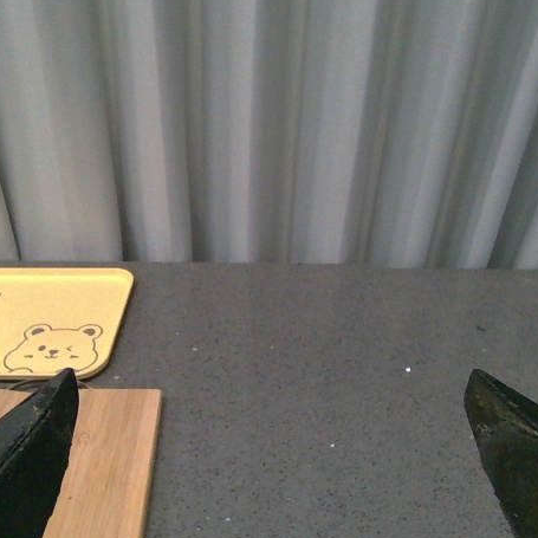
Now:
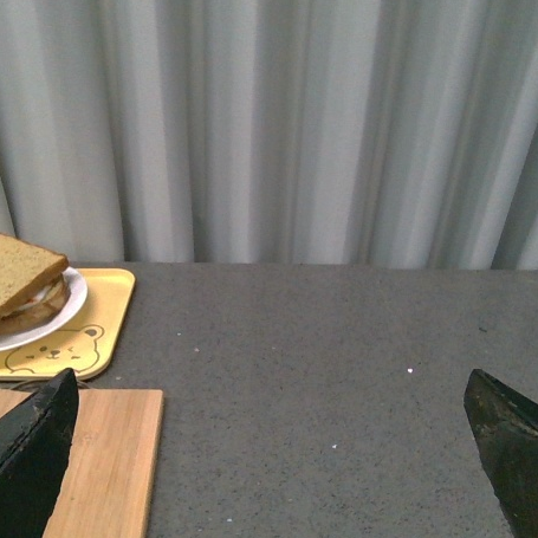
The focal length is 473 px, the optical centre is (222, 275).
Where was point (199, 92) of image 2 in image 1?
[197, 92]
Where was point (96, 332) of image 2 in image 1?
[94, 332]
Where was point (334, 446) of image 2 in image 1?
[332, 445]
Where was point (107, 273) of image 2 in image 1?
[105, 273]
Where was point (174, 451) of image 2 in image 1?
[172, 450]
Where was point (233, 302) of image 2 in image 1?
[231, 301]
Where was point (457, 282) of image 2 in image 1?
[455, 281]
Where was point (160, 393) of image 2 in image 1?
[158, 392]
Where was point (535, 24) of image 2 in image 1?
[532, 23]
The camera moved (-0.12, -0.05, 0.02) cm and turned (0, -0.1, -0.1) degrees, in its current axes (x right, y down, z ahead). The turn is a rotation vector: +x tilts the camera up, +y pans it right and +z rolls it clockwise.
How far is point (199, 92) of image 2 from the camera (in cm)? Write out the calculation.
Match in image 1: (197, 92)
Lens distortion: small
Without the rotation = (197, 92) rotated by (0, 0.1, 0.1) degrees = (198, 92)
Parallax in x = 198 − 199 = -1 px, too small to triangulate
Estimated depth ≈ 64.7 cm
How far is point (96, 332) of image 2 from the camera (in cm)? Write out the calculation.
Match in image 1: (94, 332)
Lens distortion: small
Without the rotation = (94, 332) rotated by (0, 0.1, 0.1) degrees = (95, 332)
Parallax in x = 95 − 96 = -1 px, too small to triangulate
Estimated depth ≈ 58.1 cm
